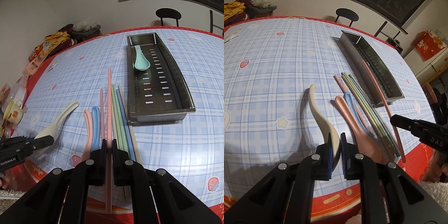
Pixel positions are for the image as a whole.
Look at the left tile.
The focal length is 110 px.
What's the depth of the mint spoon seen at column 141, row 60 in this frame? 22.3 centimeters.
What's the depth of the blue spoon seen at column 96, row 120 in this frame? 20.2 centimeters.
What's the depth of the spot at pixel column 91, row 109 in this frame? 22.8 centimeters.
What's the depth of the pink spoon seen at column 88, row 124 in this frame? 21.0 centimeters.
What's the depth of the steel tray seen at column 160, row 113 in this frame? 13.0 centimeters.
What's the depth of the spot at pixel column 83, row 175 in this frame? 6.2 centimeters.
